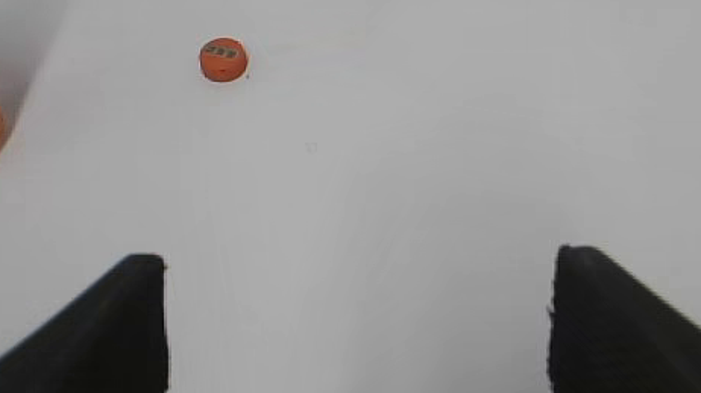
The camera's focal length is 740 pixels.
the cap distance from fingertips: 0.37 m
